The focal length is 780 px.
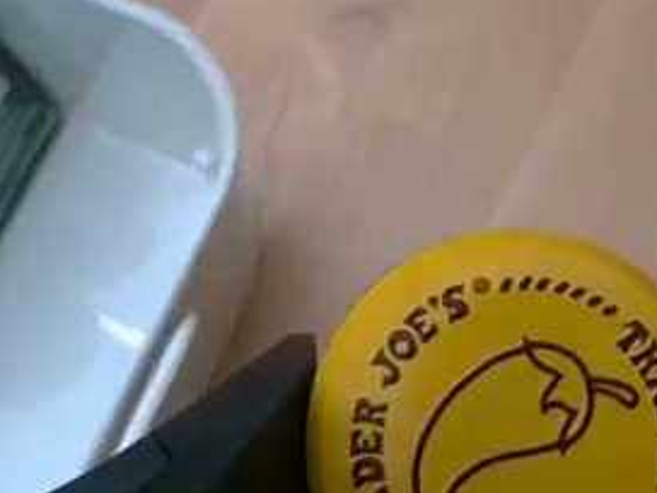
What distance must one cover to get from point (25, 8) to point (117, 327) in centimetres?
8.1

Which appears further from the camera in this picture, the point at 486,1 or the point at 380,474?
the point at 486,1

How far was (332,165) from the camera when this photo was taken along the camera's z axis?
0.677 ft

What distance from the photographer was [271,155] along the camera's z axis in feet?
0.682

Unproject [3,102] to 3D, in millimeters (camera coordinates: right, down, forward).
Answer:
(-70, -31, 179)

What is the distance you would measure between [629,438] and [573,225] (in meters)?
0.126

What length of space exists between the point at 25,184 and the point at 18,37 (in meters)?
0.047

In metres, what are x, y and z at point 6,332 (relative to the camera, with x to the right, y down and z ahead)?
(-0.077, 0.021, 0.200)

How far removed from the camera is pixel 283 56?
0.698ft

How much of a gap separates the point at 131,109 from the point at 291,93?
46 millimetres

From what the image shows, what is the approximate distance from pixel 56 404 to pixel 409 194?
100 mm

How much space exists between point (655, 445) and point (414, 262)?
0.107 ft

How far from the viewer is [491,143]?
20.4 centimetres

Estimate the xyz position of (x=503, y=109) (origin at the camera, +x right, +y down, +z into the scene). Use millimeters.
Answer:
(47, -37, 205)

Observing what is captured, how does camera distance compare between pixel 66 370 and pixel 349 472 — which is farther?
pixel 66 370

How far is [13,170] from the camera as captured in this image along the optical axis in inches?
7.64

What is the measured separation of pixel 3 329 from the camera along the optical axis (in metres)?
0.200

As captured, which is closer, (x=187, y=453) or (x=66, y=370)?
(x=187, y=453)

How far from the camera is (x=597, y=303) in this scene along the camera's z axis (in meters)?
0.083

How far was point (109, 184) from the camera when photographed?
20.5 cm

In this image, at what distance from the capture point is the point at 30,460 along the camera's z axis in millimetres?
194
